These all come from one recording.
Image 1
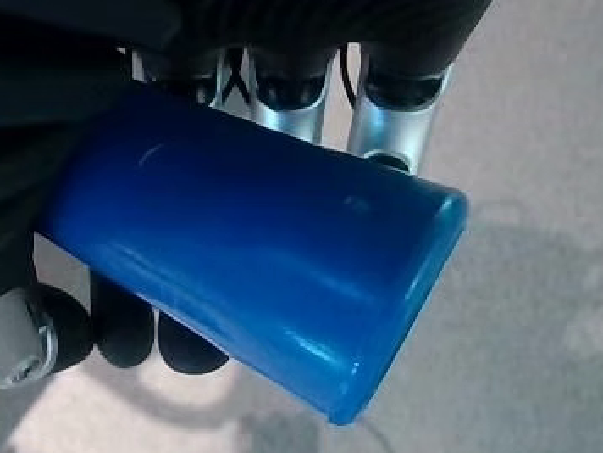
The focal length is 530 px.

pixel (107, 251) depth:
0.082 m
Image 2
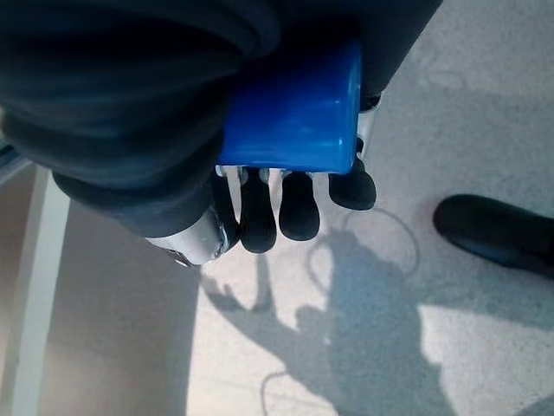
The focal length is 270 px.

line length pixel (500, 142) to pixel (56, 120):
0.493 m
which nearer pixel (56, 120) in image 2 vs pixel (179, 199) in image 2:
pixel (56, 120) in image 2
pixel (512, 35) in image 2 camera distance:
0.383 m
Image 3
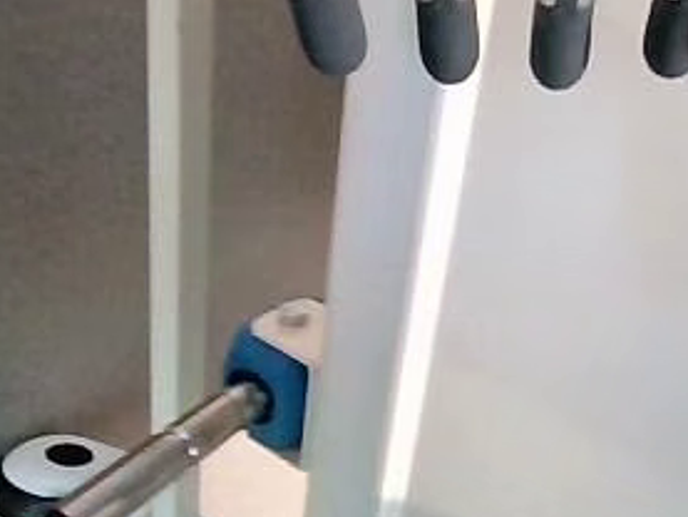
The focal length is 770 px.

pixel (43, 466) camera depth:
0.644 m
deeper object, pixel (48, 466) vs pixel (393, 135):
pixel (48, 466)
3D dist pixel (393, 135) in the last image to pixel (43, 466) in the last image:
0.498 m
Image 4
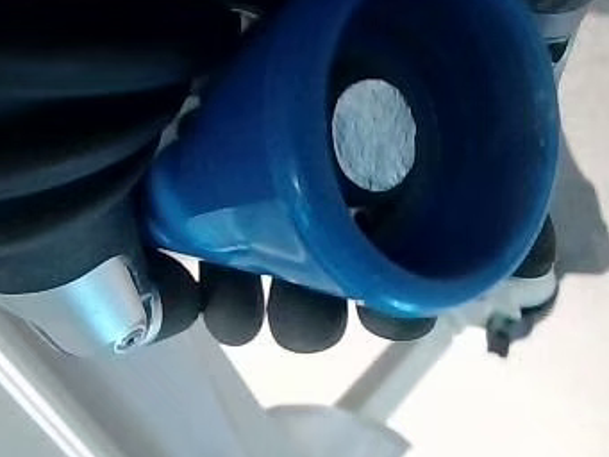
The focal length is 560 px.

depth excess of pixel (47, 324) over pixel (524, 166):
0.027 m
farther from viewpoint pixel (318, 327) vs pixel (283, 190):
pixel (318, 327)
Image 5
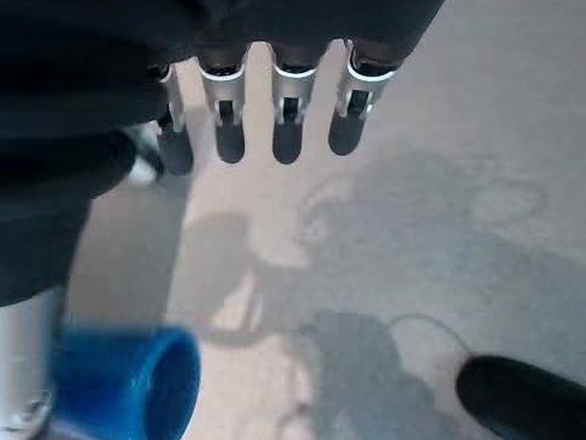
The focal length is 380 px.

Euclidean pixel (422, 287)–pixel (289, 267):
0.149 m
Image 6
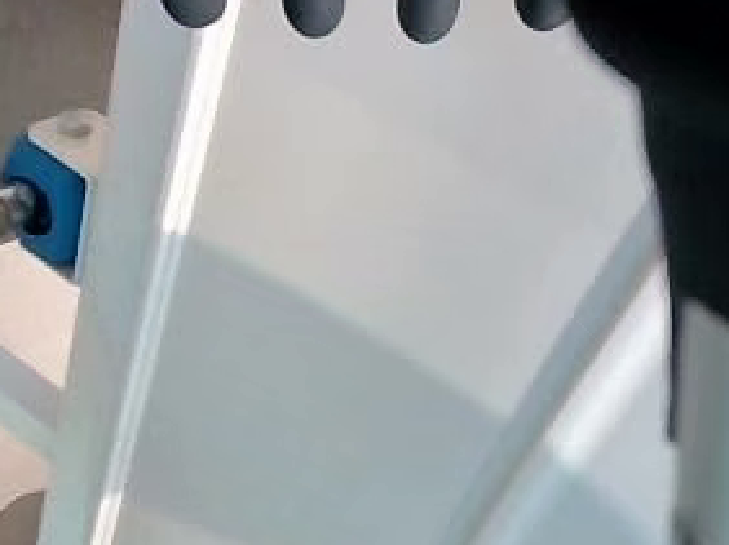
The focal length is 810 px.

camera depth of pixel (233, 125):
0.220 m
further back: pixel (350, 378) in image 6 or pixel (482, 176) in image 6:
pixel (350, 378) in image 6
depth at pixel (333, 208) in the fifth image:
0.479 m
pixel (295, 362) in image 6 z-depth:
0.231 m
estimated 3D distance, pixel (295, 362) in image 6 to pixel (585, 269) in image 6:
0.093 m
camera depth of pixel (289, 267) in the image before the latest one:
0.449 m
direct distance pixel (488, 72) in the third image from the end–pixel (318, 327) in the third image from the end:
0.064 m
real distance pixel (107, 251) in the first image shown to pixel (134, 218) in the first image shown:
0.008 m
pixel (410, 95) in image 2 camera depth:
0.390 m
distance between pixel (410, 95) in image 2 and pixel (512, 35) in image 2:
0.170 m
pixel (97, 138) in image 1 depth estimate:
0.086 m
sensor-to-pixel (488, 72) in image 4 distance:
0.065 m
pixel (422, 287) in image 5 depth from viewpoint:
0.444 m
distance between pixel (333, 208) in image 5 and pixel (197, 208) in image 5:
0.174 m
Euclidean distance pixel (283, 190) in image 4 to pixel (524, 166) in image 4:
0.030 m
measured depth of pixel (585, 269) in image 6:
0.174 m
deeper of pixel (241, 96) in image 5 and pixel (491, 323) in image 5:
pixel (491, 323) in image 5
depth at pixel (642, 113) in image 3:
0.166 m
